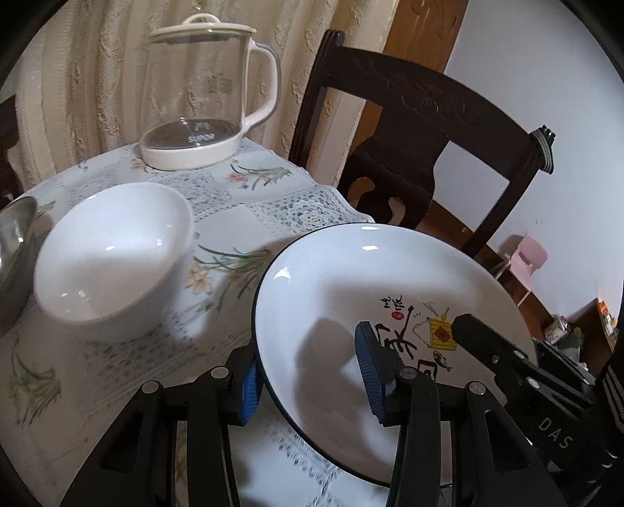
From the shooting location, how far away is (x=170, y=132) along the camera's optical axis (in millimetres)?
210

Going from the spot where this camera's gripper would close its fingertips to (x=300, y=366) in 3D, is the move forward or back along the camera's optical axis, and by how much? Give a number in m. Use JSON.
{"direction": "back", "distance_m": 0.021}

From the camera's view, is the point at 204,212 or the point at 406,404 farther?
the point at 204,212

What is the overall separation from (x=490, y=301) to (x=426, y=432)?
0.146 m

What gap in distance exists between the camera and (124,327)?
0.083m

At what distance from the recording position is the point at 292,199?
245 millimetres

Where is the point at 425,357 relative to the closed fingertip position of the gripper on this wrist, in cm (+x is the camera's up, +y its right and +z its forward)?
(-2.4, 7.1, 0.1)

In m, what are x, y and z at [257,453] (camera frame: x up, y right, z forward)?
(-0.098, -0.029, 0.094)

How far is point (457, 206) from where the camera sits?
5.506 feet

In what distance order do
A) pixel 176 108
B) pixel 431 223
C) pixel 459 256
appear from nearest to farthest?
pixel 459 256 → pixel 176 108 → pixel 431 223

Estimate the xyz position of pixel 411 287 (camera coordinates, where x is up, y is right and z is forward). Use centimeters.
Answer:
(-1.7, 7.4, 16.9)

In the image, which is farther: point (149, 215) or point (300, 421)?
point (149, 215)

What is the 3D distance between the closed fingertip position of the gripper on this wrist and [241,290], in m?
0.060

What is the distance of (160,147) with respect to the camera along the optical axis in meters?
0.217

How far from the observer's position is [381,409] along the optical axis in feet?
0.222

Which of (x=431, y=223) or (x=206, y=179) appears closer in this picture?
(x=206, y=179)

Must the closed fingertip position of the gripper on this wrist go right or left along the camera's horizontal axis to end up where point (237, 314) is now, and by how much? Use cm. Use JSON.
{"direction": "left", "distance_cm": 4.8}

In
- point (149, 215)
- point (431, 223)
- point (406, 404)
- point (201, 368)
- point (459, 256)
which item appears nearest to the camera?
point (406, 404)

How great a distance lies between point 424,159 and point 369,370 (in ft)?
1.106

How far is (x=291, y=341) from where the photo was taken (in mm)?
114

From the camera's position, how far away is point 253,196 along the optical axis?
236 millimetres

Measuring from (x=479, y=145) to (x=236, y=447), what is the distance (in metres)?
0.417

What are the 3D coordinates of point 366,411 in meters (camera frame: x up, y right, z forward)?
(-0.074, 0.027, 0.103)

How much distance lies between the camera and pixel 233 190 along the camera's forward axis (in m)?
0.236

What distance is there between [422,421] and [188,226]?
0.444 ft

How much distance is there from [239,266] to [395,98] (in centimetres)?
33.1

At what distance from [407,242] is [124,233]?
21.7 centimetres
